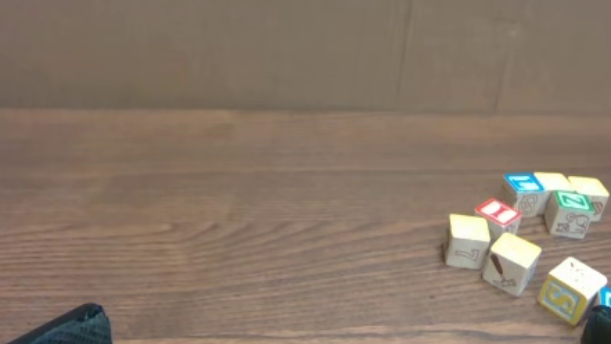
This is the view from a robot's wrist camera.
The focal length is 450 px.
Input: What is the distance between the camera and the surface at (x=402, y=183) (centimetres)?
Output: That's 45.8cm.
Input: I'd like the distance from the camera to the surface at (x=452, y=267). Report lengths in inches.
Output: Approximately 13.9in.
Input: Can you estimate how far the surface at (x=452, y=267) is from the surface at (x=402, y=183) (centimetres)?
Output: Around 12.4cm.
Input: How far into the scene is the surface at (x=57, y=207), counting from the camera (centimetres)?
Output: 41.8cm, roughly.
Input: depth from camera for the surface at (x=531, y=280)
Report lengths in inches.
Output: Looks like 13.4in.
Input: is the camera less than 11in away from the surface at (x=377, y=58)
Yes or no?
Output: no
